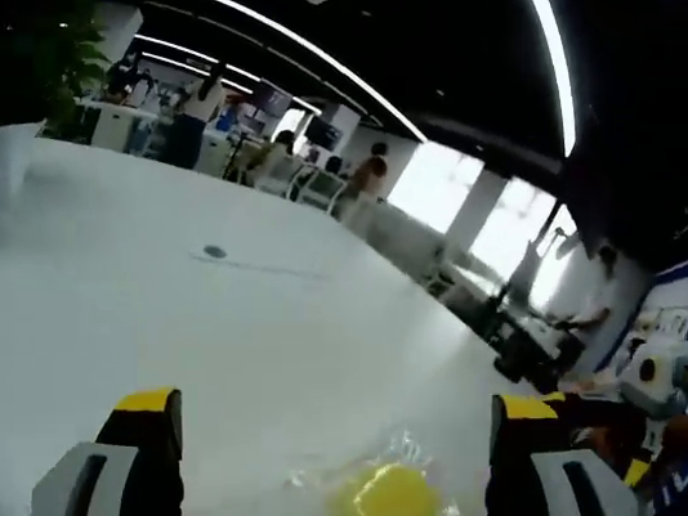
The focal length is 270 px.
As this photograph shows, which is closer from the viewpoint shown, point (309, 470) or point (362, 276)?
point (309, 470)

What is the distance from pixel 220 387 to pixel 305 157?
378.2cm

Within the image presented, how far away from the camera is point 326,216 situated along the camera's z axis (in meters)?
1.198

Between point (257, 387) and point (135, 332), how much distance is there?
0.131m

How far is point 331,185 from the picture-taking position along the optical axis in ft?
10.495

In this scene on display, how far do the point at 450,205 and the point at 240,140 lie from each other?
386.9 centimetres

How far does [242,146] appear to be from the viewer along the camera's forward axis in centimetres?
294.5

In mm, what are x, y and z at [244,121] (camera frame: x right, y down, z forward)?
(-1200, -1673, 2868)

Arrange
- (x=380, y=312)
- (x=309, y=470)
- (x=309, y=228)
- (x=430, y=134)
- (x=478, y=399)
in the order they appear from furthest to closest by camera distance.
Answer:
(x=430, y=134) → (x=309, y=228) → (x=380, y=312) → (x=478, y=399) → (x=309, y=470)

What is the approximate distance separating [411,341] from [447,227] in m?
4.817

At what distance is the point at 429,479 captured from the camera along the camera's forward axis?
20.1 cm

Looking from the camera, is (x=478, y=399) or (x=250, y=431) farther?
(x=478, y=399)

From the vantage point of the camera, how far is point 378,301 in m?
0.587

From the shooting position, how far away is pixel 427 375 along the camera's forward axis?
399 millimetres

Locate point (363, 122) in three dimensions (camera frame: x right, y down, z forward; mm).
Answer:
(513, -3390, 6244)

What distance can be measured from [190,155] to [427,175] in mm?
4506

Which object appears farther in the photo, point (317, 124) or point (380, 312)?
point (317, 124)

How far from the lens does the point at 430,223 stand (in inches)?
200.94

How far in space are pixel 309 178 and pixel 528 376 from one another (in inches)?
111.94

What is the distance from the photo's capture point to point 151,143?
217.5cm

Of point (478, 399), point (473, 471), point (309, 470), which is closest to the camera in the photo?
point (309, 470)

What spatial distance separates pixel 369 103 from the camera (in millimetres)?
5290

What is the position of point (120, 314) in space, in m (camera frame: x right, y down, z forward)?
(-0.221, 0.054, 0.198)
